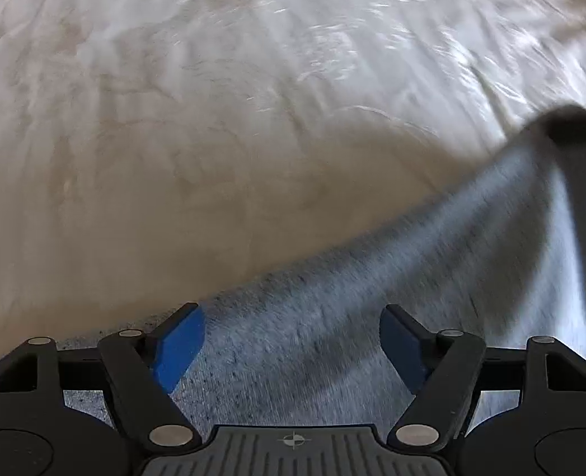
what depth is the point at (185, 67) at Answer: 23.3 centimeters
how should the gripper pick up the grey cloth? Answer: pinch a fold and lift gently
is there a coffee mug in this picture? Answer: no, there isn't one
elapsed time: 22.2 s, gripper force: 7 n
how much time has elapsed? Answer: 22.2 s have elapsed.
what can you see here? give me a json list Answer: ["grey cloth", "shiny pale wrinkled fabric", "black gripper parts"]
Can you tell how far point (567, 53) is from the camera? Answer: 37.8 centimeters
